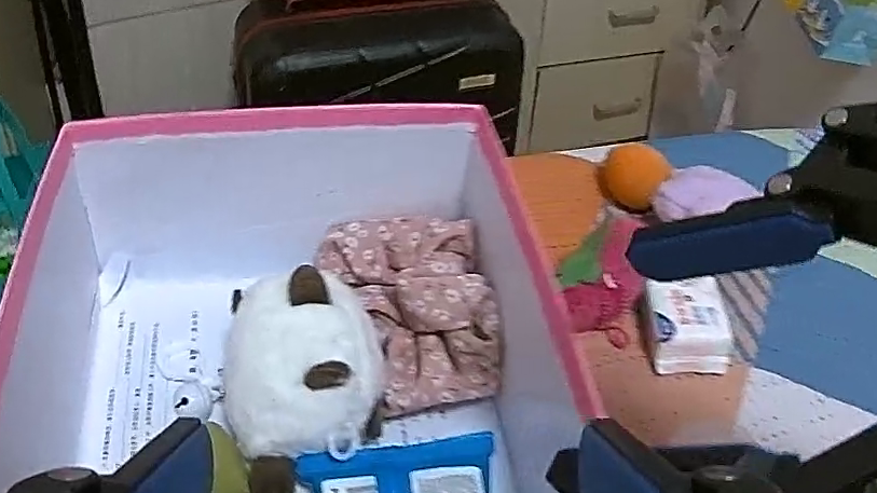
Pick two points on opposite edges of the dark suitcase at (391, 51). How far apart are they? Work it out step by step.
Real size ≈ 36.6 cm
Opposite edges: (237, 24), (521, 74)
Size in pixels = √((521 - 237)² + (74 - 24)²) = 288 px
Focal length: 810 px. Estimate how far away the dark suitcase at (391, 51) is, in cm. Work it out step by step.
Depth = focal length × real size / size in pixels = 810 × 36.6 / 288 = 102.9 cm
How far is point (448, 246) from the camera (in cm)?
38.7
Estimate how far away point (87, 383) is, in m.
0.37
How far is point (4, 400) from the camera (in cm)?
25.7
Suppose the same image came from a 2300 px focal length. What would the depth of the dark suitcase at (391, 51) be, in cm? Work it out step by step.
Depth = focal length × real size / size in pixels = 2300 × 36.6 / 288 = 292.3 cm
